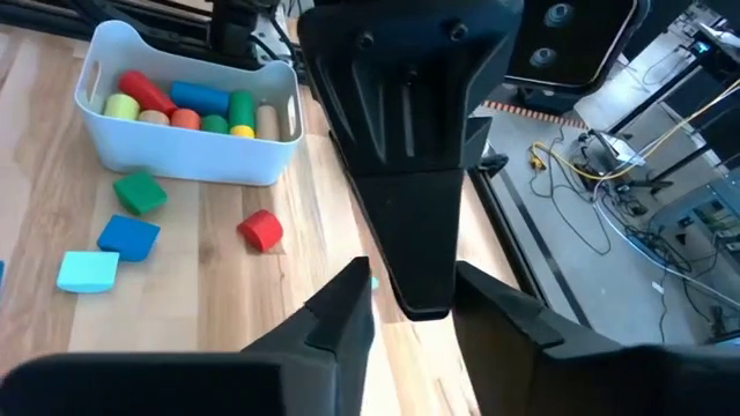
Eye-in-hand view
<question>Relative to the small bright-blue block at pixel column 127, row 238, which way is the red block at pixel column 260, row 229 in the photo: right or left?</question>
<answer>right</answer>
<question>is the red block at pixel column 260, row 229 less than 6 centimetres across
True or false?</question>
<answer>true</answer>
